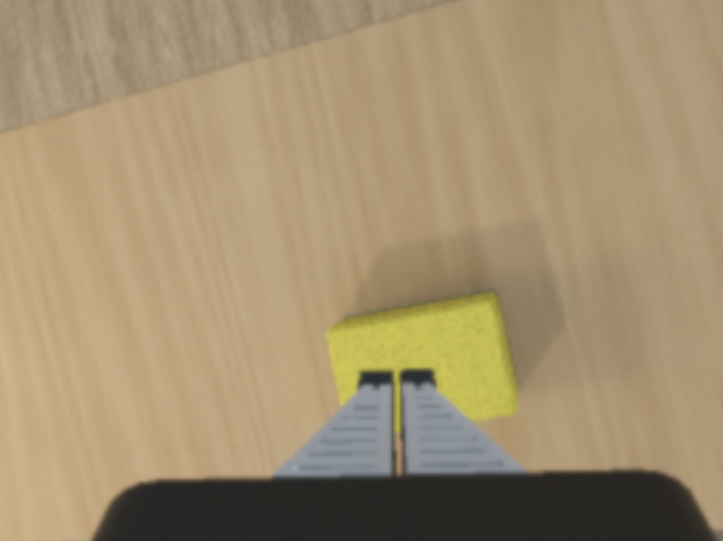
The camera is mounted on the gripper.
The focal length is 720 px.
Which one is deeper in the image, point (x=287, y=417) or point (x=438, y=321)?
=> Point (x=287, y=417)
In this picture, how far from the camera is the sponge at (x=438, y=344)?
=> 40.1 centimeters
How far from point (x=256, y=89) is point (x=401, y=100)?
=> 9.2 centimeters
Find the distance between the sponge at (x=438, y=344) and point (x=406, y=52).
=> 17.1 centimeters
